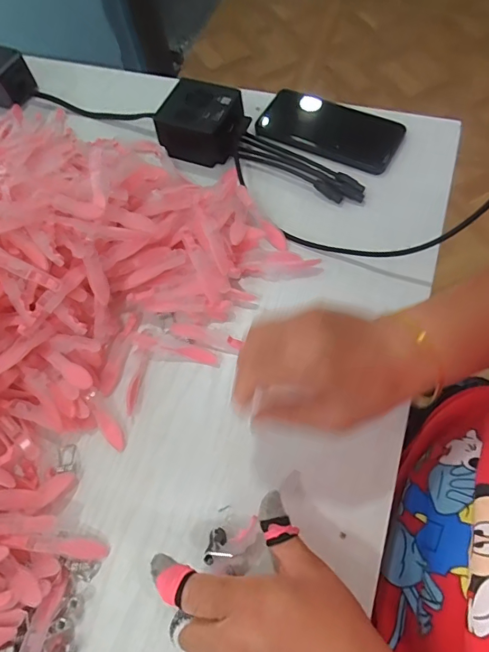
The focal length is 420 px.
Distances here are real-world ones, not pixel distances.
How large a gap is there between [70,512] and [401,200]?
1.399 feet

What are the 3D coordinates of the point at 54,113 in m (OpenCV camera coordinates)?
(-0.239, -0.267, 0.528)

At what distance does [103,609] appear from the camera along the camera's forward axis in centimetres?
29.9

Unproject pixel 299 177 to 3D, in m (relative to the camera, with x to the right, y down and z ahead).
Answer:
(0.059, -0.159, 0.450)

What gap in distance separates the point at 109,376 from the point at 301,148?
1.048 feet

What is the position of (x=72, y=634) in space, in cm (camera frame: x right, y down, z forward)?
(-11.9, 21.4, 29.2)

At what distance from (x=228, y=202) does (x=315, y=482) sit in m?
0.272

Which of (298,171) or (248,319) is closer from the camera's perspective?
(248,319)

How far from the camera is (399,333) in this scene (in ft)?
0.890

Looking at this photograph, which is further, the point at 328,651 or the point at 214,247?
the point at 214,247

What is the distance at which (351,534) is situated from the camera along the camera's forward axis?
30.5 centimetres

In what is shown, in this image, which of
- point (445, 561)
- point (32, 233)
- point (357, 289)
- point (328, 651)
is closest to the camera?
point (328, 651)

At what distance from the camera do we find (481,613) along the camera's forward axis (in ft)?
0.730

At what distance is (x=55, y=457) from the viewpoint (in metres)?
0.346

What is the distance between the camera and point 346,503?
31.5 cm

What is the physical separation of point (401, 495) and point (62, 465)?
11.27 inches

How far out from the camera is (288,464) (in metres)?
0.330

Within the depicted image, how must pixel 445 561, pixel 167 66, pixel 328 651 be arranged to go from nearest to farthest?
pixel 328 651 < pixel 445 561 < pixel 167 66

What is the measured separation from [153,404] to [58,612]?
0.512 feet

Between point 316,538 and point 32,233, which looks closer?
point 316,538

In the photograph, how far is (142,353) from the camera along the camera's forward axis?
14.81 inches

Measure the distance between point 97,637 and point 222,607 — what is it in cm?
12.0

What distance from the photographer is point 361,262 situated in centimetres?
40.2
